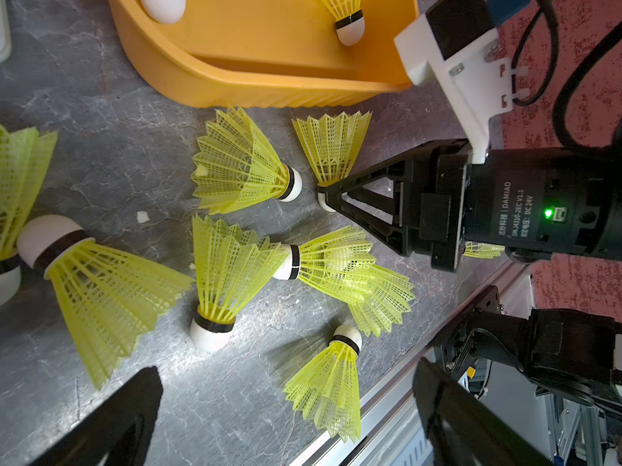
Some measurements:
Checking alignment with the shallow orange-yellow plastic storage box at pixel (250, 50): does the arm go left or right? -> Left.
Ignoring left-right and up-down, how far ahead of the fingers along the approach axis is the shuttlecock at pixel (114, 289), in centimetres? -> 3.5 cm.
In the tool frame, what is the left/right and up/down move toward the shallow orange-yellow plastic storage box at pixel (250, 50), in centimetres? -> Left: 2.9 cm; up: 11.1 cm.
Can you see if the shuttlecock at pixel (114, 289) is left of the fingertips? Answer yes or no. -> Yes.
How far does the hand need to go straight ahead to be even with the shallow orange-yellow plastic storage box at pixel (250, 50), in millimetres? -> 185 mm.
